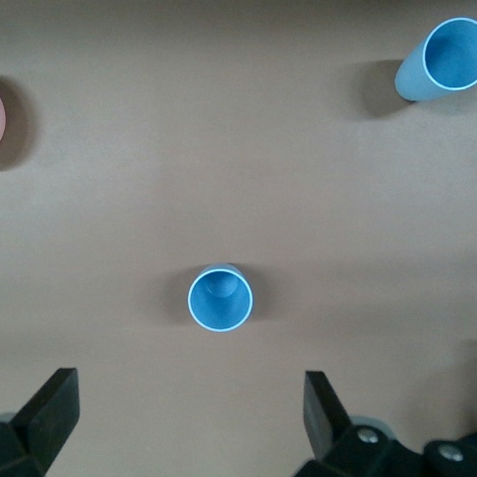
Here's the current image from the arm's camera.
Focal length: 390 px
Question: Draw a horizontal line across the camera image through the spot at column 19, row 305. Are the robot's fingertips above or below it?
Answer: Below

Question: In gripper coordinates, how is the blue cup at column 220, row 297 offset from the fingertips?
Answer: 1.4 cm to the right, 7.1 cm down, 39.7 cm forward

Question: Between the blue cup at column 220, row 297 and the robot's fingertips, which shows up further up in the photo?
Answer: The blue cup at column 220, row 297

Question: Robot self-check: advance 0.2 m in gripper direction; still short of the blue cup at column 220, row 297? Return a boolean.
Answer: True

